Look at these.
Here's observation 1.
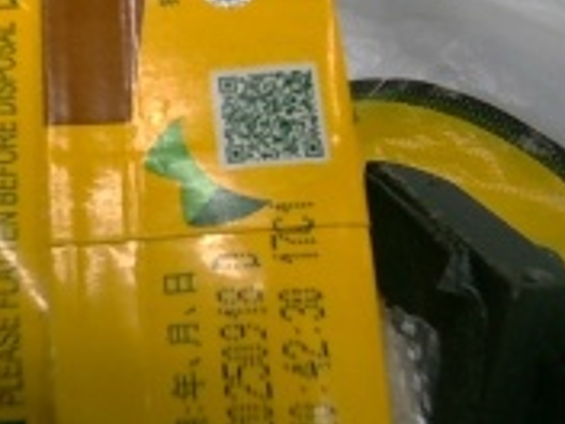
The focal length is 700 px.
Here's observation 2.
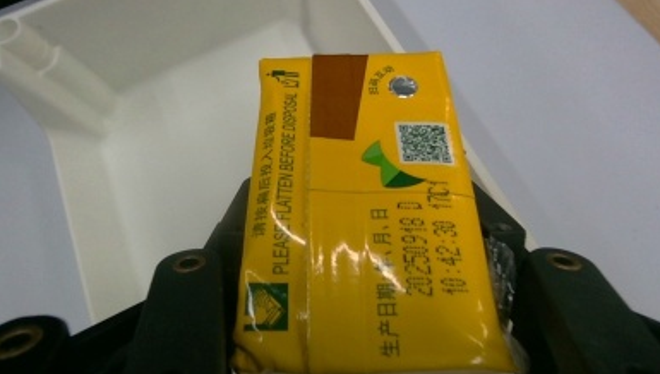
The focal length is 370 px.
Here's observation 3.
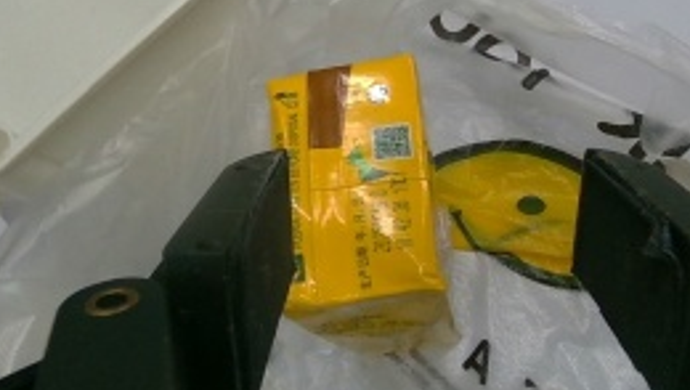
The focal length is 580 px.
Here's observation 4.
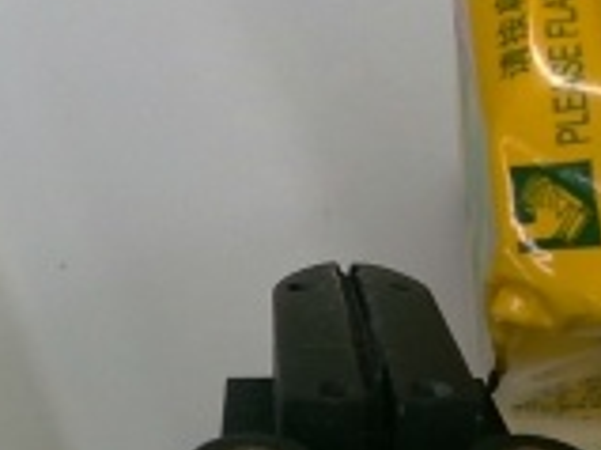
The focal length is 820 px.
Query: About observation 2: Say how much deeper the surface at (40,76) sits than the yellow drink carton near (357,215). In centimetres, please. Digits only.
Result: 15.0
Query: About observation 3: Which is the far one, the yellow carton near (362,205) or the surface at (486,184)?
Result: surface at (486,184)
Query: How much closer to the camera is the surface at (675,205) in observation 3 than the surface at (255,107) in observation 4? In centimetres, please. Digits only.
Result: 11.9
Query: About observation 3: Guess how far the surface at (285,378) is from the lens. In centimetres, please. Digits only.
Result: 23.0
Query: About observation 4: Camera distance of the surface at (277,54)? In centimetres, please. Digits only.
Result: 19.9
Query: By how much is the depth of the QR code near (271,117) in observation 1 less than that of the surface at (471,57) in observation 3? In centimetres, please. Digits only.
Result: 19.2
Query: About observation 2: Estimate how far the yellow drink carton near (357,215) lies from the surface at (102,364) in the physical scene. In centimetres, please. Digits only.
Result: 5.2
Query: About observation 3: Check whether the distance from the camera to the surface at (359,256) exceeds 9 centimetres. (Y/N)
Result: Y
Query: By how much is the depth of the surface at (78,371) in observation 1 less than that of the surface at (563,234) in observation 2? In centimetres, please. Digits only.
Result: 16.0
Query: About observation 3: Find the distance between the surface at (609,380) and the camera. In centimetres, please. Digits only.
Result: 20.6
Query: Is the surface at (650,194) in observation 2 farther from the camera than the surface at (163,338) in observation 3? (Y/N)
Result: Y
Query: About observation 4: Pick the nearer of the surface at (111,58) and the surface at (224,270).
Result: surface at (224,270)
